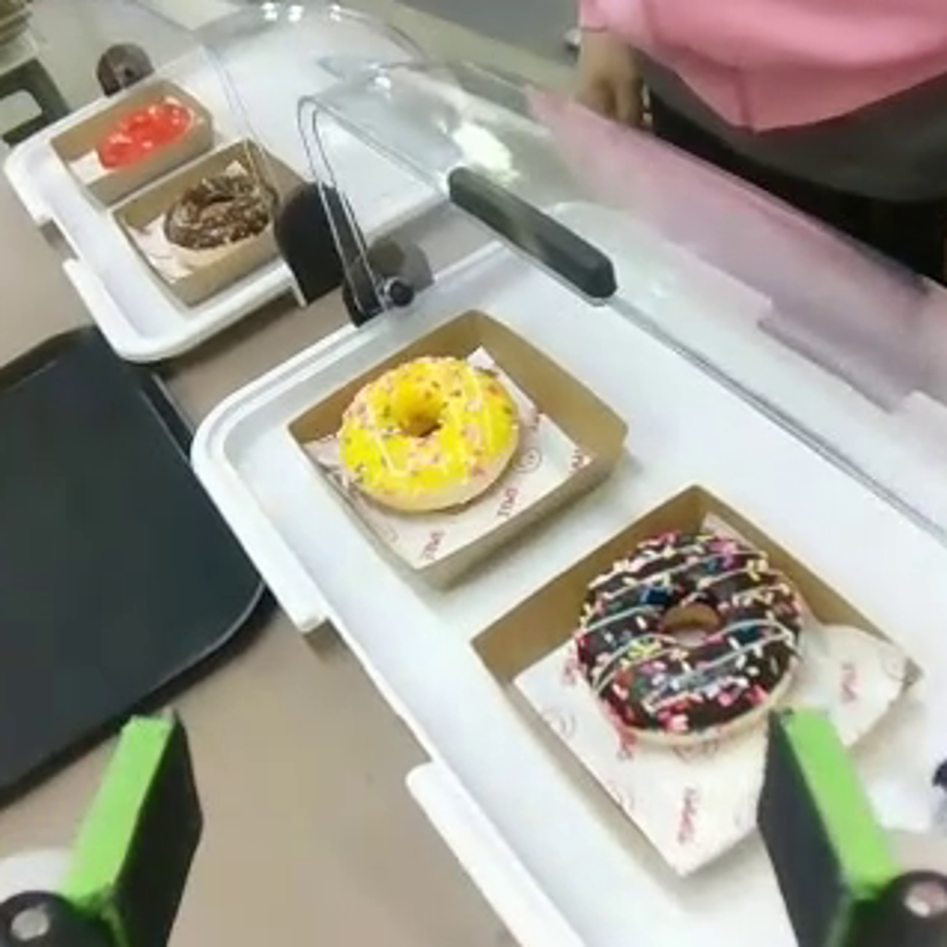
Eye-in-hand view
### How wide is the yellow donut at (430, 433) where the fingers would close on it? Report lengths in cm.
Something like 9.3 cm.

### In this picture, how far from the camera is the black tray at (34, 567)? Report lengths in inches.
I'd estimate 23.8 in.

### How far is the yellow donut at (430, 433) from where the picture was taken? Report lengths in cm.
The yellow donut at (430, 433) sits about 57.0 cm away.

